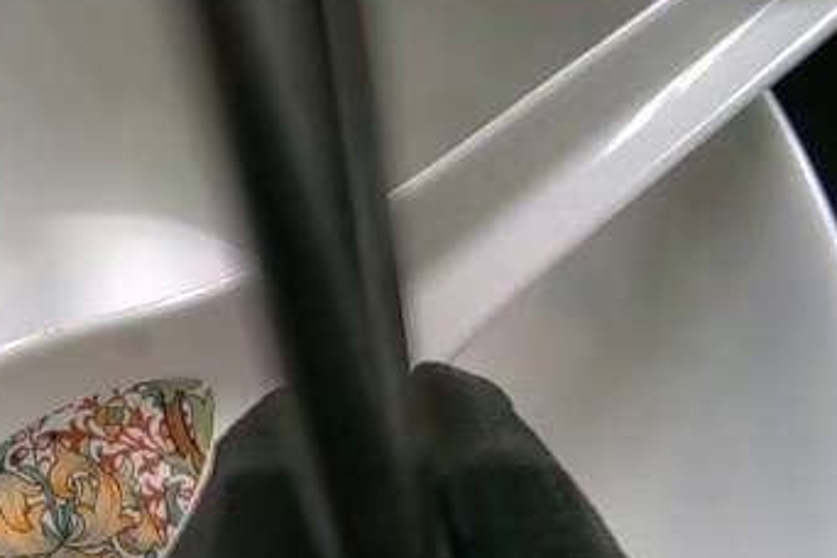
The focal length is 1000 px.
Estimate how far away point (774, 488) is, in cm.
11.7
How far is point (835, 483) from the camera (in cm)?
11.2
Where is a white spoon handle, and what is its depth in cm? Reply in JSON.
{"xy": [542, 174], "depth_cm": 11.0}
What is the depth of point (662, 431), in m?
0.127
